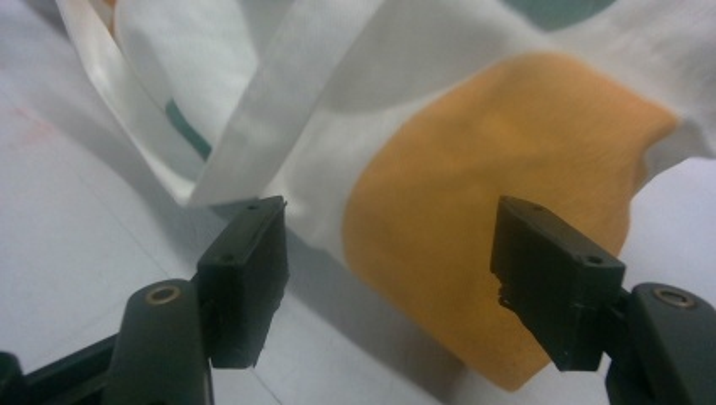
How far back is point (54, 174) relative to point (625, 48), as seen by the camera? Measure in millimeters. Return JSON. -> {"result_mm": 85}
Work out how far point (281, 382) is from the camera's viewpoint. Measure in millimeters. Return JSON. -> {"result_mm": 139}
how far is it point (689, 93) to point (605, 24)
Measure in millimeters. Return JSON. -> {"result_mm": 35}
